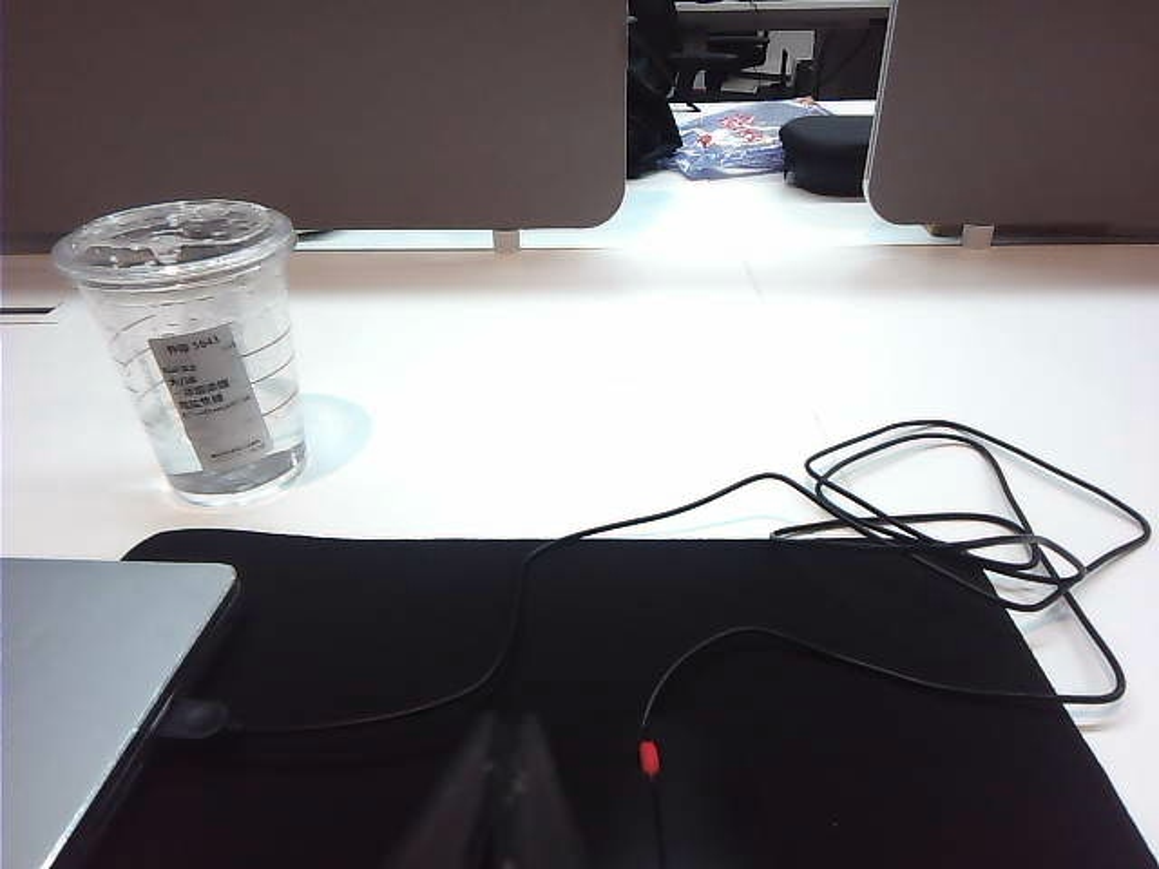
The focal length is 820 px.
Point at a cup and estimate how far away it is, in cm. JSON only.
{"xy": [178, 279], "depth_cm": 33.0}
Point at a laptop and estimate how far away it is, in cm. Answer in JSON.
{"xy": [105, 638], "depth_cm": 28.6}
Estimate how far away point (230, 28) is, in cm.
60.5
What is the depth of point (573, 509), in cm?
38.7
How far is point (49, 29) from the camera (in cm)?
60.2
